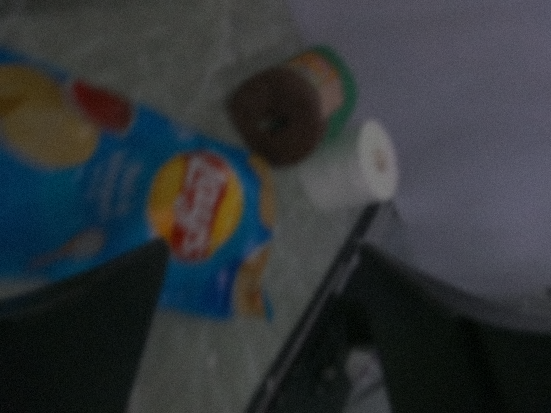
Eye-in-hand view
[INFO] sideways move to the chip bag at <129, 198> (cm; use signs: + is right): -10.8
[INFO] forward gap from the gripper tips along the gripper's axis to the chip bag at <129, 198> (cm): 9.0
